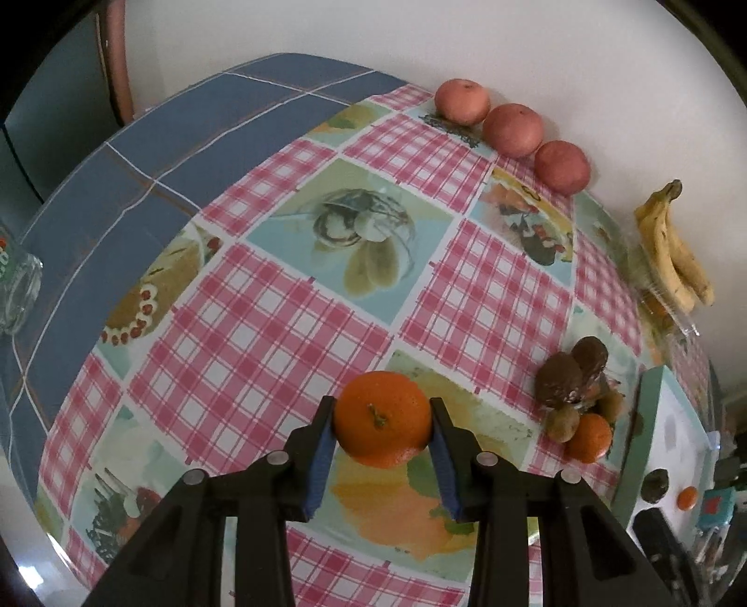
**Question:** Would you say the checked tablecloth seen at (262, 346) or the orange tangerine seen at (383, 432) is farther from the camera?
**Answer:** The checked tablecloth is further.

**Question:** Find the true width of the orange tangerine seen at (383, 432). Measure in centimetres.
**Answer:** About 3.5 cm, judging by the image.

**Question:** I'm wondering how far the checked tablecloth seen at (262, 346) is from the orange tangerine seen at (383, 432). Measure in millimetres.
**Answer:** Somewhere around 91 mm.

